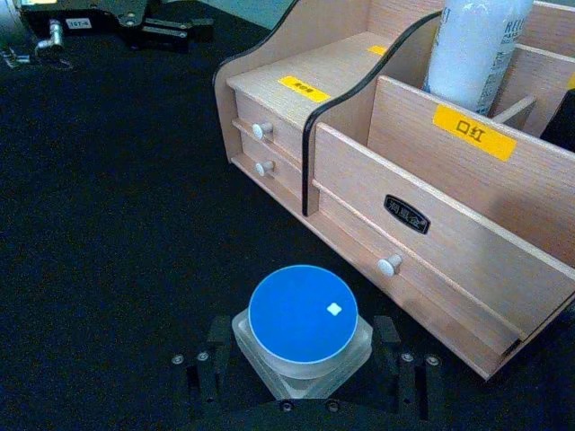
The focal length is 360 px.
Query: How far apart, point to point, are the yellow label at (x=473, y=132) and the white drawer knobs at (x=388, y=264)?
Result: 9.3 cm
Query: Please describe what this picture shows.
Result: A robotic gripper is positioned around a container with a round blue top on a dark surface, beside a wooden organizer with small drawers, yellow labels and a white bottle in one of its compartments.
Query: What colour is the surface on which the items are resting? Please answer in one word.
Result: Black
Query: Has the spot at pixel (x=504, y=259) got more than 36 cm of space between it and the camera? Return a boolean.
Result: false
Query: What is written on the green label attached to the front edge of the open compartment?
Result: The label on that compartment is yellow rather than green, and it bears the Chinese characters "口红".
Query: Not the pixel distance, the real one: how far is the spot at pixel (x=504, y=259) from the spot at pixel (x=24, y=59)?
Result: Looks like 41.2 cm.
